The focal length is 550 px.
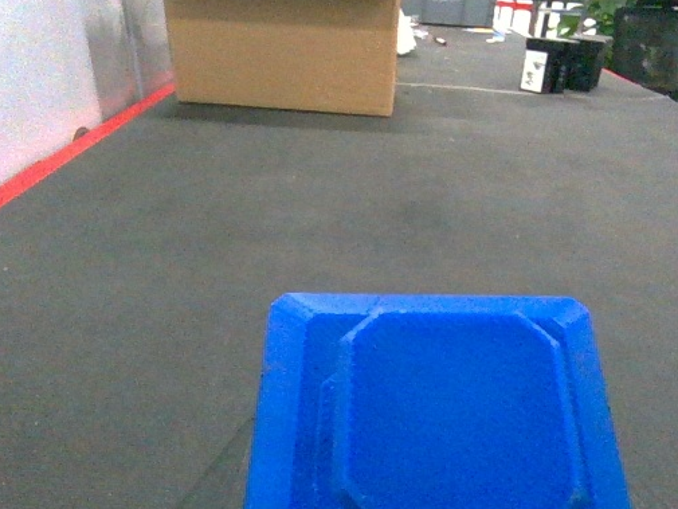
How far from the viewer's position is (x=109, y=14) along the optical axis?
1.081 m

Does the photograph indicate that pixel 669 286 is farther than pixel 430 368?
Yes

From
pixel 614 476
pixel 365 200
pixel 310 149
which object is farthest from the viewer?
pixel 310 149

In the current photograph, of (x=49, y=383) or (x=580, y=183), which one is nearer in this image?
(x=49, y=383)

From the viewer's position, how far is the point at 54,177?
80.1cm

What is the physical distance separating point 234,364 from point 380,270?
207 millimetres

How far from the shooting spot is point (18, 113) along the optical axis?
82.8 centimetres

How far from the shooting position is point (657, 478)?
1.127ft

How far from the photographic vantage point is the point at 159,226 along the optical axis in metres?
0.671

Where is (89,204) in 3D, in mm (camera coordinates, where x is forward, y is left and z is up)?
(723, 321, 63)

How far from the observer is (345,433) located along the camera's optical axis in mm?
62

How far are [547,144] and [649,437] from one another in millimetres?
769

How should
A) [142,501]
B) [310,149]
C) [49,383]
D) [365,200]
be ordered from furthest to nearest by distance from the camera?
[310,149] > [365,200] > [49,383] > [142,501]

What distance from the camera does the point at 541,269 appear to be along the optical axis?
0.600 metres

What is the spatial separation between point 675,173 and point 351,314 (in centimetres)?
104.7

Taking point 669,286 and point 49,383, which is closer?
point 49,383

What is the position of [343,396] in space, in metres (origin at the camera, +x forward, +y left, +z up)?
(0.064, -0.001, -0.017)

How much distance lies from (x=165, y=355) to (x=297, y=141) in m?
0.613

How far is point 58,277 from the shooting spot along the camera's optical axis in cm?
56.1

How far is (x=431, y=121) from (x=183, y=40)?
52.3 centimetres

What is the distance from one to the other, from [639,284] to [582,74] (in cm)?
112.3

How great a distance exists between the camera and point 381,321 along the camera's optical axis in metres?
0.068

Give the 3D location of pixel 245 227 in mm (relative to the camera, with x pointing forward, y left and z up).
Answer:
(673, 114, 32)
